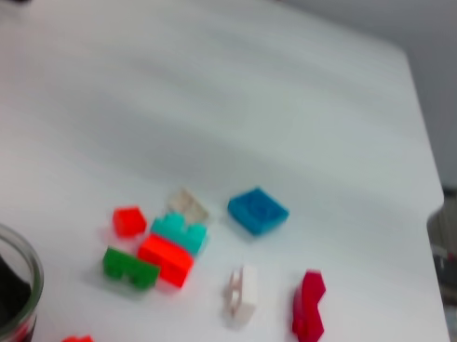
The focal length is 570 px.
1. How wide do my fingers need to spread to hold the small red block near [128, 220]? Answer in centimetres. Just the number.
1.9
